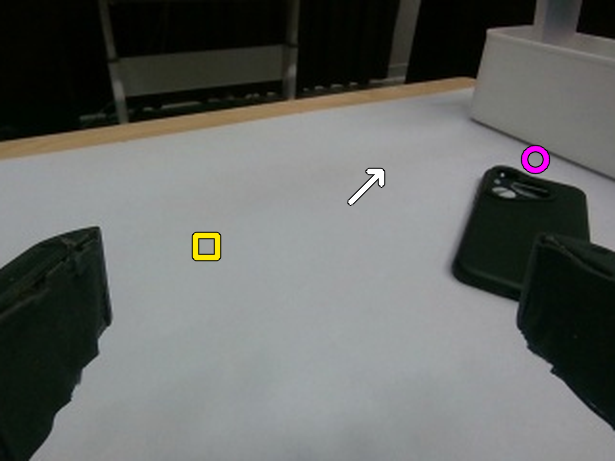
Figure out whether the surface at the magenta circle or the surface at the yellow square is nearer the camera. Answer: the surface at the yellow square
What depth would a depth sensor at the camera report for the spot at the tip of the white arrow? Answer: approximately 378 millimeters
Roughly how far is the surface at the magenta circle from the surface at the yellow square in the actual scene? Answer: approximately 332 millimeters
